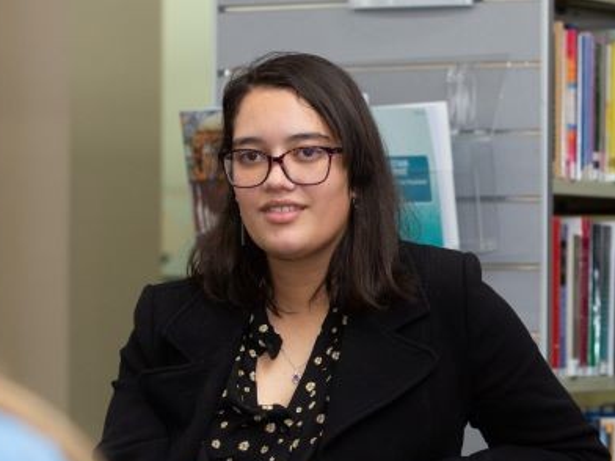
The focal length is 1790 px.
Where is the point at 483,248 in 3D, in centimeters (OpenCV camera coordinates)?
(37, 4, 372)

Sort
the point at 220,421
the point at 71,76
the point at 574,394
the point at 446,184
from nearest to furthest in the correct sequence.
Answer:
the point at 220,421 → the point at 446,184 → the point at 574,394 → the point at 71,76

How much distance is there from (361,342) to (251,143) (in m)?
0.34

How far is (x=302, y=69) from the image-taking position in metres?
2.73

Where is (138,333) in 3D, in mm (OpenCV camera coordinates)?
(-265, 161, 2812)

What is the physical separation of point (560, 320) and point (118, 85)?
9.02ft

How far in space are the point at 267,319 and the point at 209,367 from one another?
125 millimetres

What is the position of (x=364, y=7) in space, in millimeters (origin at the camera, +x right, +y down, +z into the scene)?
(125, -487, 3901)

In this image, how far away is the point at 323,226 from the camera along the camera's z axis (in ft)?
8.81

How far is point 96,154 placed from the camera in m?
6.23

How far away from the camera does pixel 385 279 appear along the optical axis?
106 inches

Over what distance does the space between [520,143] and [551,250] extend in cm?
24

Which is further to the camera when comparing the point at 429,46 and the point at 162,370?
the point at 429,46

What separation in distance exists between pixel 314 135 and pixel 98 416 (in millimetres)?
3761

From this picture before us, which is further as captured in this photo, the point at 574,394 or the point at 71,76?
the point at 71,76

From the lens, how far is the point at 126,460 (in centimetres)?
268

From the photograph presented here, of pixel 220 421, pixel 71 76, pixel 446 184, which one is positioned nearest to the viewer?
pixel 220 421

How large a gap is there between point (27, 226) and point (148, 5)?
0.91 m

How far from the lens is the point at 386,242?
2.72 meters

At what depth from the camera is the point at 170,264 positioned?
296 inches

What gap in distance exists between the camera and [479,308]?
270 cm

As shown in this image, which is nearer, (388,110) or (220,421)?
(220,421)
